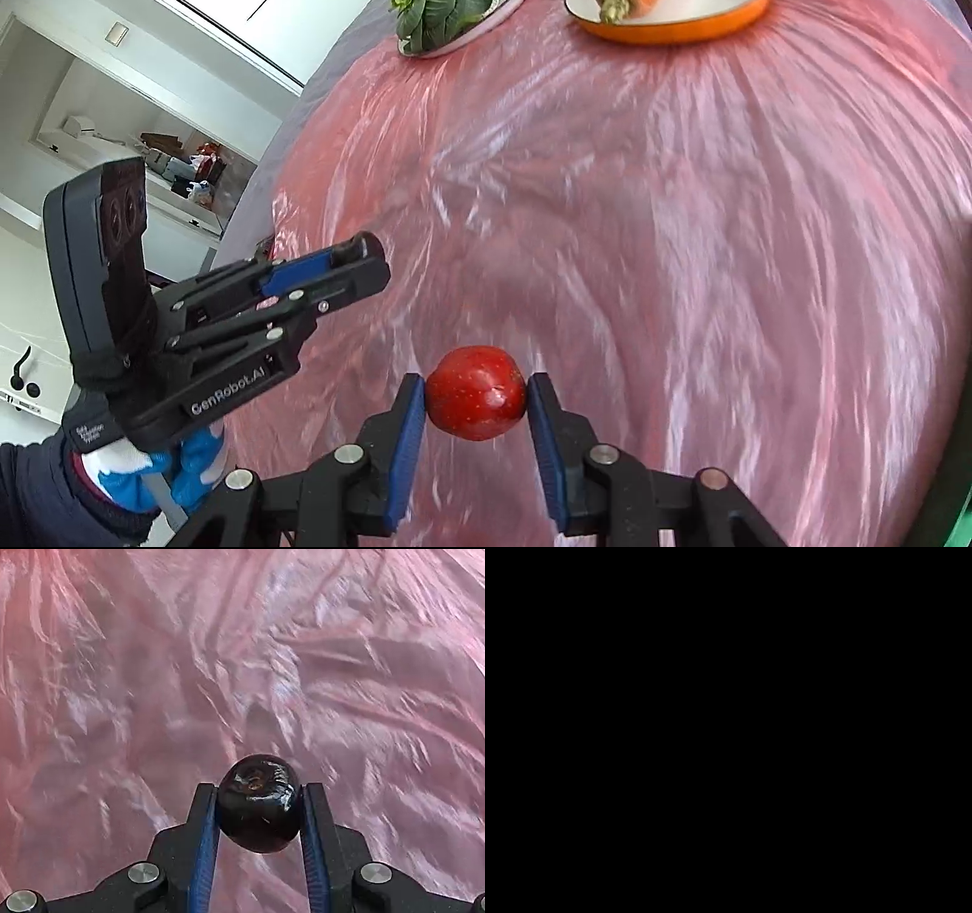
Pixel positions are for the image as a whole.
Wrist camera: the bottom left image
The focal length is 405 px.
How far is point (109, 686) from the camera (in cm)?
18.5
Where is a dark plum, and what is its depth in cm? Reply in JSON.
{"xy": [259, 804], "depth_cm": 10.5}
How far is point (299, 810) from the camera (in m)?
0.109
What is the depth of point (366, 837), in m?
0.158
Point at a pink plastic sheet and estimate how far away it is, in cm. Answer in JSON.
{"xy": [121, 641], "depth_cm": 19.8}
